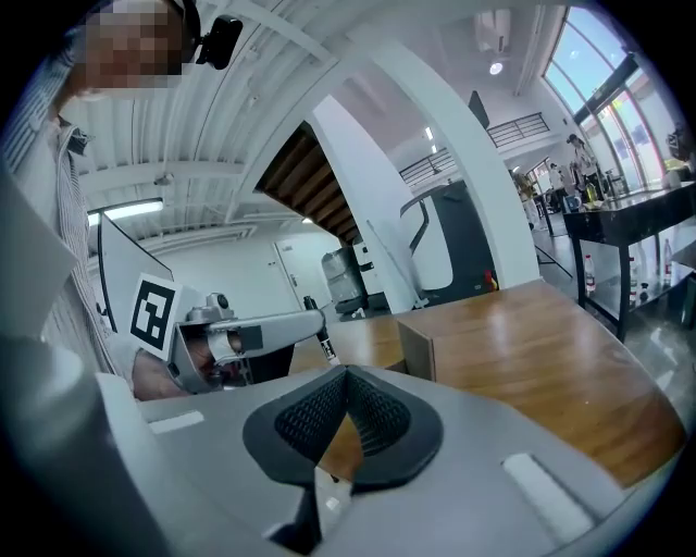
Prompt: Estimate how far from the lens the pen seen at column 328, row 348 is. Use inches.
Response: 6.3 inches.

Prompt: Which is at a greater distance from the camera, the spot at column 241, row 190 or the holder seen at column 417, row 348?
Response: The spot at column 241, row 190.

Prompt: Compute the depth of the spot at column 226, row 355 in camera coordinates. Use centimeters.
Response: 11.4 centimeters.

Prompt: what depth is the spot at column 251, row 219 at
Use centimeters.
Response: 262.4 centimeters.

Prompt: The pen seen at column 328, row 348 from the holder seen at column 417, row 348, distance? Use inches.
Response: 3.9 inches.

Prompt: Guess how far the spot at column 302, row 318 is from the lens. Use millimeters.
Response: 147 millimeters.

